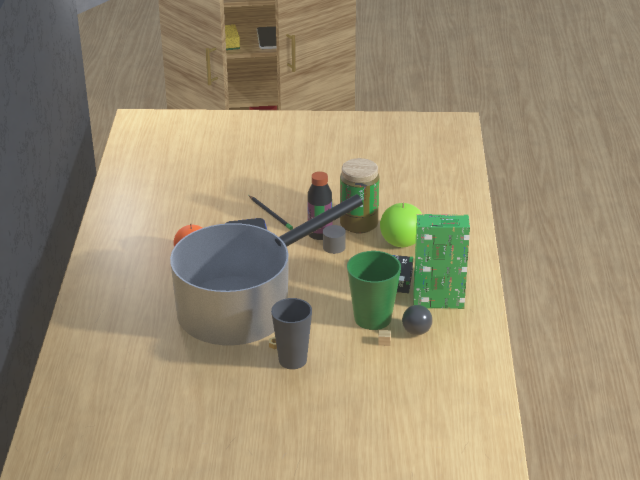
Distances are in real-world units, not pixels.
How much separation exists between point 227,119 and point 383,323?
2.584 ft

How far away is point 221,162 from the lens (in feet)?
8.922

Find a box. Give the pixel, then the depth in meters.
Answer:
(441, 260), 2.255 meters

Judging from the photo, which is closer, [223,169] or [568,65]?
[223,169]

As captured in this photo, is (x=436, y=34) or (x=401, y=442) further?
(x=436, y=34)

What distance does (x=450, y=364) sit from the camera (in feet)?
7.186

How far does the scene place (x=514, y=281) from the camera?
3650mm

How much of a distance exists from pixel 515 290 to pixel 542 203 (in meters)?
0.451

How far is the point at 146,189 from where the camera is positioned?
2637 mm

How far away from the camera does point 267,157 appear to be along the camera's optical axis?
2.734 meters

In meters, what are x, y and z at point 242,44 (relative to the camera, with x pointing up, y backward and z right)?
(0.599, -4.067, -0.237)

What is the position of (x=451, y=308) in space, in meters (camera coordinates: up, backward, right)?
(-0.119, -2.312, 0.229)

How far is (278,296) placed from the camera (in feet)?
7.321

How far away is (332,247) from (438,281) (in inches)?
9.86

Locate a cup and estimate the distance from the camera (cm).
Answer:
(373, 287), 219.9 cm

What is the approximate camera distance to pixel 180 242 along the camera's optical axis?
2285 millimetres

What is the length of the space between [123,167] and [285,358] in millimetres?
722

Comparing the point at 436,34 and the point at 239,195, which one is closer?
the point at 239,195

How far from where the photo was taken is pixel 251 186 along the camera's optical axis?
264.3cm
